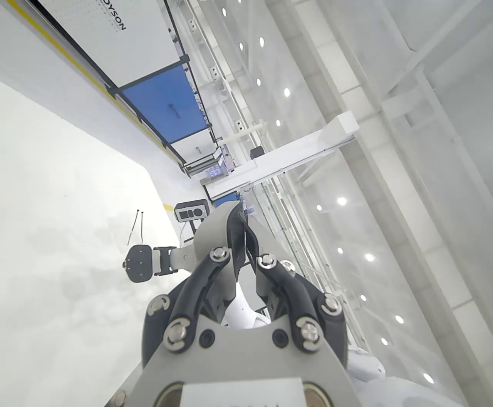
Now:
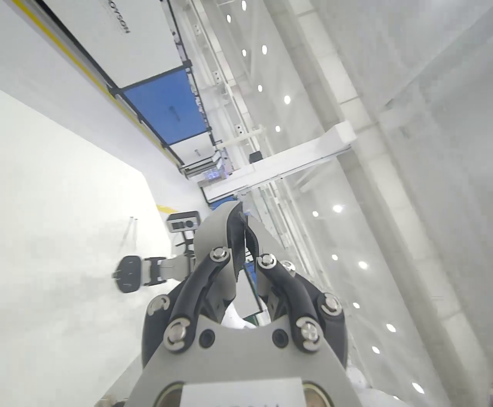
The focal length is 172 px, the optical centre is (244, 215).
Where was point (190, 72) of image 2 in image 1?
[188, 69]
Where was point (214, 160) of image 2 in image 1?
[215, 157]
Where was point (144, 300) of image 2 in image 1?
[153, 293]
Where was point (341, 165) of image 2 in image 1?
[344, 157]
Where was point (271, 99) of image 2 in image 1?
[271, 92]
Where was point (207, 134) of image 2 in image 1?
[207, 131]
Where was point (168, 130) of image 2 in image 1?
[168, 128]
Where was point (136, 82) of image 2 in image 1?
[134, 80]
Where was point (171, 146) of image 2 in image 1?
[172, 145]
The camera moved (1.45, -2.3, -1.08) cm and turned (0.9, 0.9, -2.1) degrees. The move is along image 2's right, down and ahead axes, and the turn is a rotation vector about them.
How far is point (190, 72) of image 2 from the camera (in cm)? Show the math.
Same point in image 1: (188, 69)
Lens distortion: small
Without the rotation = (188, 69) rotated by (-0.9, -0.9, 2.1) degrees = (191, 71)
Parallax in x = 191 - 190 = 1 px, too small to triangulate
Estimated depth ≈ 213.5 cm
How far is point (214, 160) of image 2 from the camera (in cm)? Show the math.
Same point in image 1: (215, 157)
Lens distortion: small
Without the rotation = (215, 157) rotated by (-0.9, -0.9, 2.1) degrees = (214, 159)
Parallax in y = 159 - 160 = -1 px, too small to triangulate
Estimated depth ≈ 375.5 cm
